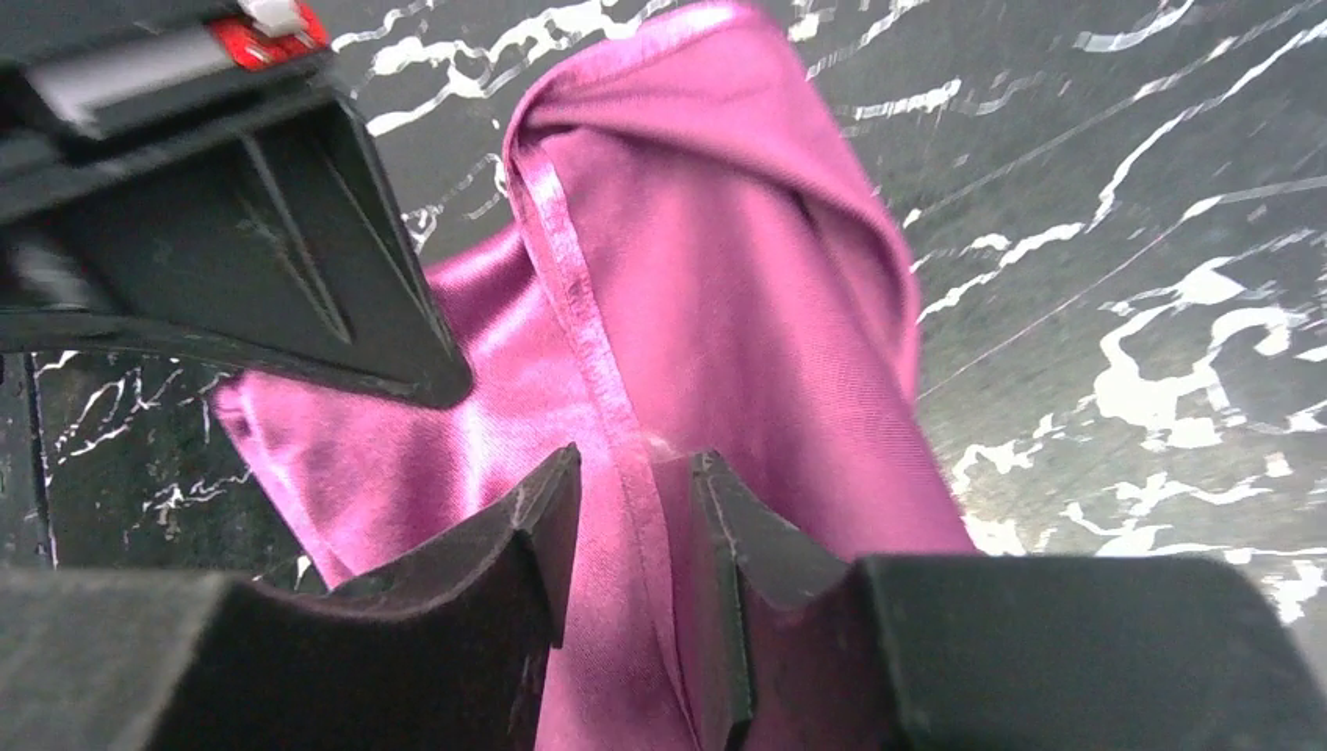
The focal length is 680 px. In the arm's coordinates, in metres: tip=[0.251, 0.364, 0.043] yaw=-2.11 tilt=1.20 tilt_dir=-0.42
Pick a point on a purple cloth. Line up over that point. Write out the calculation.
Purple cloth: pixel (684, 309)
Where the gripper would land: (654, 476)
Gap right in the picture ≈ 0.010 m
Gap up in the picture ≈ 0.041 m
Picture right, in the arm's axes = (cos(yaw), sin(yaw)) = (cos(-2.11), sin(-2.11)) = (-0.513, -0.858)
Picture up, in the arm's axes = (-sin(yaw), cos(yaw)) = (0.858, -0.513)
Move = gap right × picture right + gap up × picture up = 0.010 × (-0.513, -0.858) + 0.041 × (0.858, -0.513) = (0.030, -0.030) m
Goal = tip + move = (0.251, 0.364) + (0.030, -0.030) = (0.281, 0.334) m
Length of the move = √(0.030² + (-0.030)²) = 0.042 m
Lined up before moving (within 0.02 m)? 0.042 ≥ 0.02, so no
